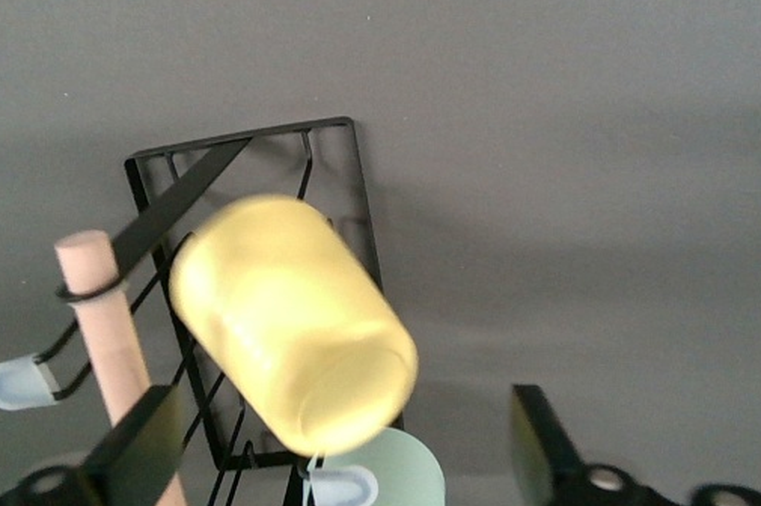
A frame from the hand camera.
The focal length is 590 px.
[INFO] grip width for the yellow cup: 62mm.
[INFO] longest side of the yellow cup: 106mm.
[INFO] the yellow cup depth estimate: 208mm.
